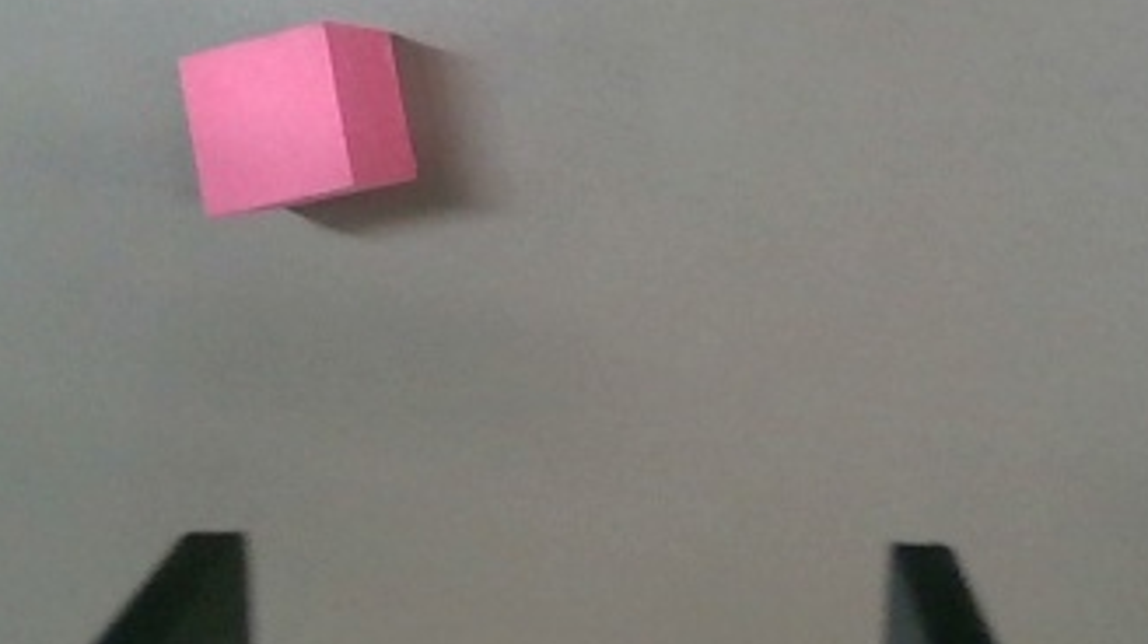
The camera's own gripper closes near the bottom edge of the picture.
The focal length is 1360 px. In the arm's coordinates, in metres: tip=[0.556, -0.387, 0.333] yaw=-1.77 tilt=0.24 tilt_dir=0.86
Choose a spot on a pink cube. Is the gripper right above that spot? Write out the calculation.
Pink cube: pixel (295, 110)
Spot straight below the gripper: (825, 321)
Error right in the image ≈ -0.177 m
Error up in the image ≈ 0.079 m
Image right, in the arm's axes = (cos(yaw), sin(yaw)) = (cos(-1.77), sin(-1.77)) = (-0.198, -0.980)
Image up, in the arm's axes = (-sin(yaw), cos(yaw)) = (0.980, -0.198)
Move = error right · image right + error up · image up = -0.177 · (-0.198, -0.980) + 0.079 · (0.980, -0.198) = (0.112, 0.158) m
Goal = tip + move = (0.556, -0.387) + (0.112, 0.158) = (0.668, -0.229) m
Distance to move = √(0.112² + 0.158²) = 0.194 m
Lined up (within 0.02 m)? 0.194 ≥ 0.02, so no
